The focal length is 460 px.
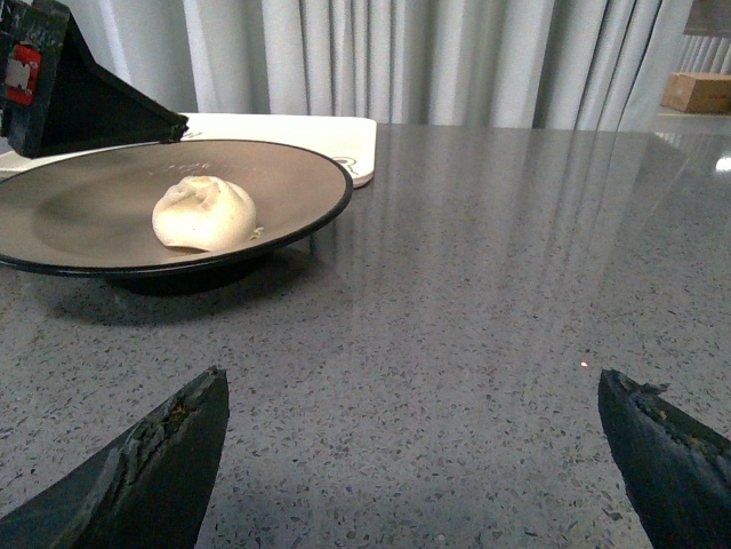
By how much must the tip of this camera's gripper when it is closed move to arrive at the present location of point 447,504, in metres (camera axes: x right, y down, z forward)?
(0.020, 0.056, 0.057)

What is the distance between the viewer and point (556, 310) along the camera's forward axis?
0.866 ft

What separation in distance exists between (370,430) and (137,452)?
0.412 feet

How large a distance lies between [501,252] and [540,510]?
0.671ft

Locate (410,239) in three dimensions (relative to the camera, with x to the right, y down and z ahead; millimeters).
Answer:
(34, -31, 346)

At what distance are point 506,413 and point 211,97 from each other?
2.156ft

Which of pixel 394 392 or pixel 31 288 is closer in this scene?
pixel 394 392

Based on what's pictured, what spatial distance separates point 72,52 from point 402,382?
0.759ft

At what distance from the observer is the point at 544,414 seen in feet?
0.637

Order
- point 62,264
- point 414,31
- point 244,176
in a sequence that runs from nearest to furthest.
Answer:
point 62,264 < point 244,176 < point 414,31

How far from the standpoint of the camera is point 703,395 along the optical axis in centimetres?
20.6

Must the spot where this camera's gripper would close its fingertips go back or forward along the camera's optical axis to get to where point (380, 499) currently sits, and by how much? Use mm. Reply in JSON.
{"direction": "forward", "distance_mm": 59}

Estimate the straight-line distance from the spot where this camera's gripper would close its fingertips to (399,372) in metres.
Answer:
0.119

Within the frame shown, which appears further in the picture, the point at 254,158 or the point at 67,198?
the point at 254,158

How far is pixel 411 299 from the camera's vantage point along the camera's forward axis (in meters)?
0.273

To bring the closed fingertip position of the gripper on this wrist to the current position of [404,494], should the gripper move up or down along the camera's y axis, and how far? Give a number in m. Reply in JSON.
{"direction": "down", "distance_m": 0.054}

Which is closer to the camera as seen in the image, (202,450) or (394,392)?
(202,450)

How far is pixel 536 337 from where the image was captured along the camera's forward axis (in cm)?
24.2

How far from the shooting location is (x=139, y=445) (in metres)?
0.072

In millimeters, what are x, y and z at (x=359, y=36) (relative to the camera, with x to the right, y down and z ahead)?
(-10, -342, 634)

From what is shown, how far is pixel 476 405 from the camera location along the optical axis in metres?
0.198

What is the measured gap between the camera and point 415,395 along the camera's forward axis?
0.667 feet

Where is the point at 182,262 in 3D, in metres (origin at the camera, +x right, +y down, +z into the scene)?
(-0.083, -0.008, 0.205)

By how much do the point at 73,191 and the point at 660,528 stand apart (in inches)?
14.06

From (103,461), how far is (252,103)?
73.3 centimetres

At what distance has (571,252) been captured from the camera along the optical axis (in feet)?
1.087

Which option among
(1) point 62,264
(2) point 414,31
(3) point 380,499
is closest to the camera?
(3) point 380,499
